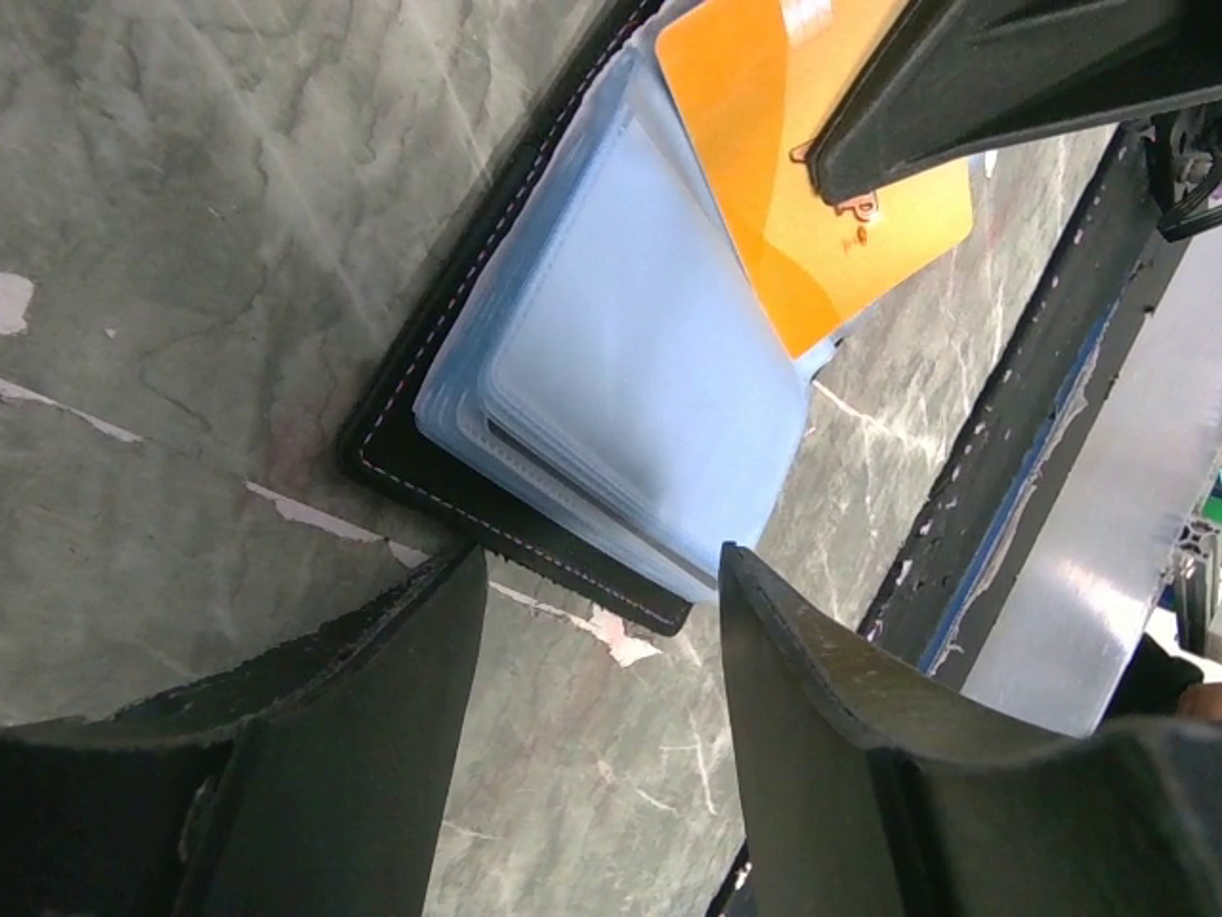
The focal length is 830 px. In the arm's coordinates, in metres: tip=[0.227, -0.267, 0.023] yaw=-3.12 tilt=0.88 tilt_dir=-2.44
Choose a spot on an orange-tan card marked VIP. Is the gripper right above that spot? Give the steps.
Orange-tan card marked VIP: at (762, 58)
Going straight down, the gripper lands at: (557, 539)
Offset right in the image ≈ 0.042 m
Offset up in the image ≈ 0.084 m
Image right, in the arm's axes = (cos(yaw), sin(yaw)) = (cos(-3.12), sin(-3.12)) = (-1.000, -0.022)
Image up, in the arm's axes = (-sin(yaw), cos(yaw)) = (0.022, -1.000)
Move = offset right × image right + offset up × image up = 0.042 × (-1.000, -0.022) + 0.084 × (0.022, -1.000) = (-0.040, -0.085) m
Target = tip + move = (0.227, -0.267) + (-0.040, -0.085) = (0.187, -0.352) m
Distance to move = √((-0.040)² + (-0.085)²) = 0.094 m
Lined up (within 0.02 m)? 0.094 ≥ 0.02, so no
